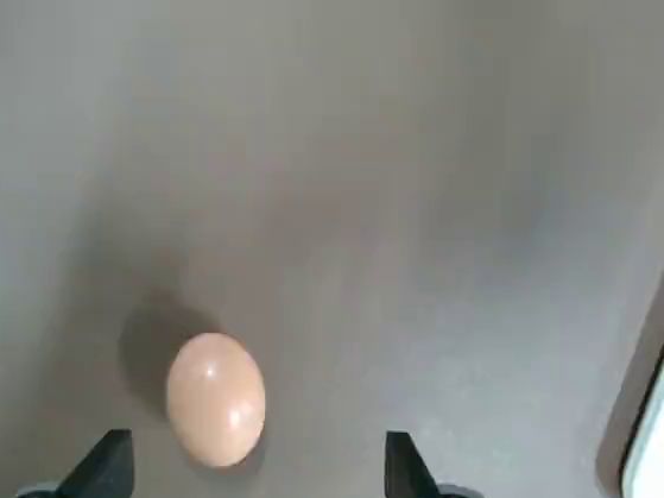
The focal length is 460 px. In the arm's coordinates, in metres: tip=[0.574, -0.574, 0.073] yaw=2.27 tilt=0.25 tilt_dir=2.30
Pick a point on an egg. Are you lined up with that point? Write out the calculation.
Egg: at (216, 391)
Where the gripper would land: (252, 418)
Gap right in the picture ≈ -0.012 m
Gap up in the picture ≈ 0.012 m
Picture right, in the arm's axes = (cos(yaw), sin(yaw)) = (cos(2.27), sin(2.27)) = (-0.644, 0.765)
Picture up, in the arm's axes = (-sin(yaw), cos(yaw)) = (-0.765, -0.644)
Move = gap right × picture right + gap up × picture up = -0.012 × (-0.644, 0.765) + 0.012 × (-0.765, -0.644) = (-0.001, -0.017) m
Goal = tip + move = (0.574, -0.574) + (-0.001, -0.017) = (0.573, -0.591) m
Length of the move = √((-0.001)² + (-0.017)²) = 0.017 m
Lined up (within 0.02 m)? 0.017 < 0.02, so yes
